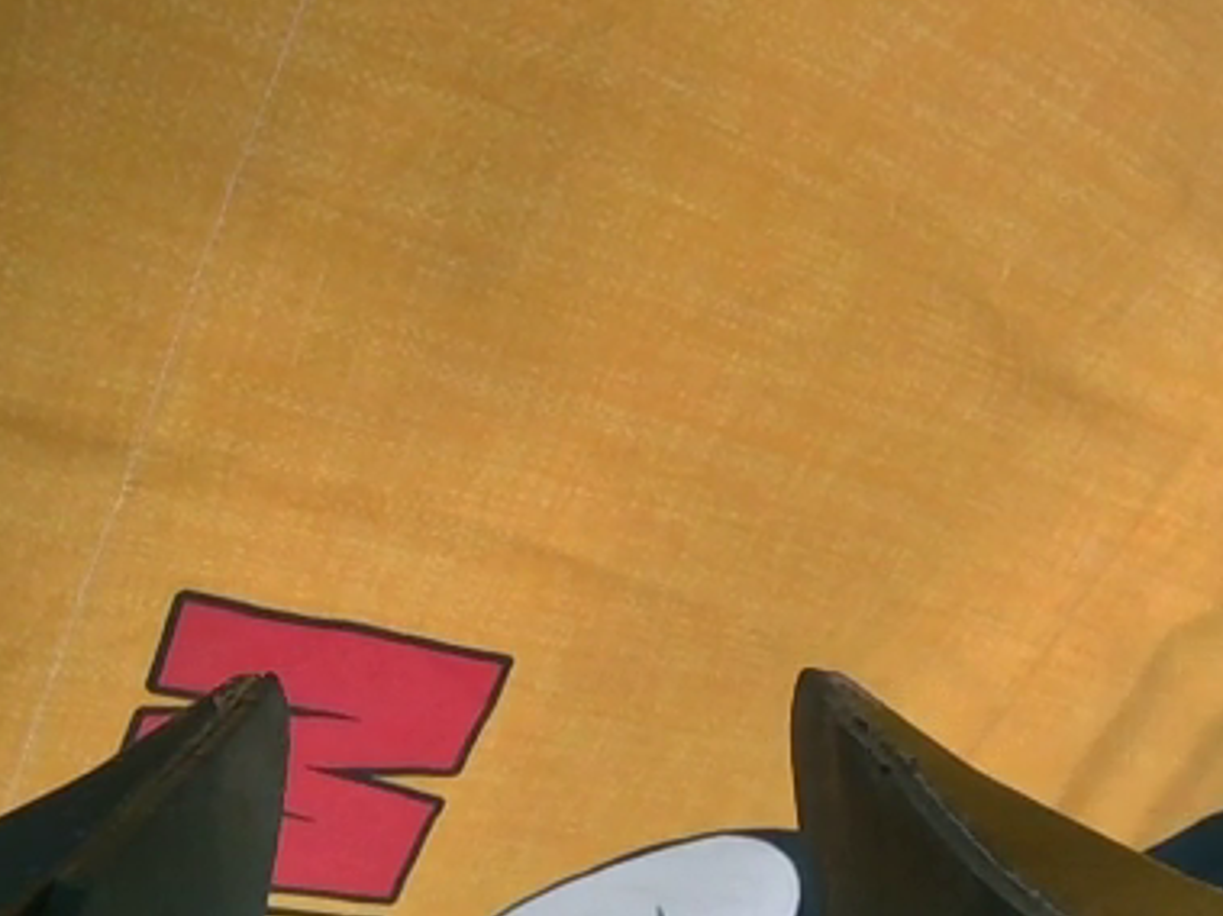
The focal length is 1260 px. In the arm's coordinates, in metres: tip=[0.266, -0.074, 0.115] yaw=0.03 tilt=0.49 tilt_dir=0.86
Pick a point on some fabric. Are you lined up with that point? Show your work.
Fabric: at (534, 259)
Where the gripper would land: (353, 393)
Offset right in the picture ~ 0.035 m
Offset up in the picture ~ 0.022 m
Picture right, in the arm's axes = (cos(yaw), sin(yaw)) = (cos(0.03), sin(0.03)) = (1.000, 0.030)
Picture up, in the arm's axes = (-sin(yaw), cos(yaw)) = (-0.030, 1.000)
Move = offset right * picture right + offset up * picture up = 0.035 * (1.000, 0.030) + 0.022 * (-0.030, 1.000) = (0.034, 0.023) m
Target = tip + move = (0.266, -0.074) + (0.034, 0.023) = (0.300, -0.051) m
Distance to move = sqrt(0.034**2 + 0.023**2) = 0.041 m
Lined up (within 0.02 m)? 0.041 >= 0.02, so no
